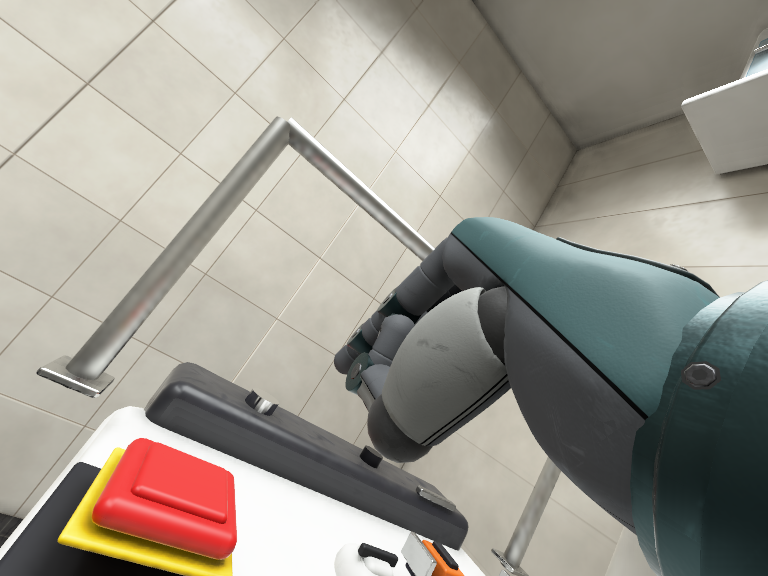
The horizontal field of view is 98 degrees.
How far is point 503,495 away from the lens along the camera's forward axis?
1.16 m

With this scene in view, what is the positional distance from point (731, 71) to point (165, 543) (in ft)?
7.13

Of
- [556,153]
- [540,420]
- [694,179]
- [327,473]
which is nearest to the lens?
[540,420]

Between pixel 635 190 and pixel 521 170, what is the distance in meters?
0.55

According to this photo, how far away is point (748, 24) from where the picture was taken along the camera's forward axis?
121.5cm

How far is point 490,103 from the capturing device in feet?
5.67

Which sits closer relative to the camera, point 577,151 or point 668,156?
point 668,156

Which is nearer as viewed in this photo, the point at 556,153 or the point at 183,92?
the point at 183,92

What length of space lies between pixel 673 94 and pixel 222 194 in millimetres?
2059

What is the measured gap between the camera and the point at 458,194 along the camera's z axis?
5.462 feet

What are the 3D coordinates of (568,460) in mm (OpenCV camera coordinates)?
(34, 31, 61)

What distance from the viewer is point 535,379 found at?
2.60 inches

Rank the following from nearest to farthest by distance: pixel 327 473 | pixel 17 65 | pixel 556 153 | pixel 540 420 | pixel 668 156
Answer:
pixel 540 420 < pixel 327 473 < pixel 17 65 < pixel 668 156 < pixel 556 153

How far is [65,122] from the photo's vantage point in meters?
1.02

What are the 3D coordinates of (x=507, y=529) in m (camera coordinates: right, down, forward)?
(0.404, 0.790, 1.087)

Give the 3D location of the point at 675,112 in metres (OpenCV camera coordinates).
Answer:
(1.386, -0.834, 1.580)

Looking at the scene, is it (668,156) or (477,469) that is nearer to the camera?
(477,469)

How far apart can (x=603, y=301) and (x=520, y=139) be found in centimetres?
207.5

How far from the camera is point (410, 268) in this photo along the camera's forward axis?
1.56m

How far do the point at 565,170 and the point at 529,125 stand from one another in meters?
0.37

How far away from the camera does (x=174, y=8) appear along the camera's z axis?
3.685 ft

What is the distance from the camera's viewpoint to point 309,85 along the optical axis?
132.7 cm

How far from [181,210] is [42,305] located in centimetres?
48.7
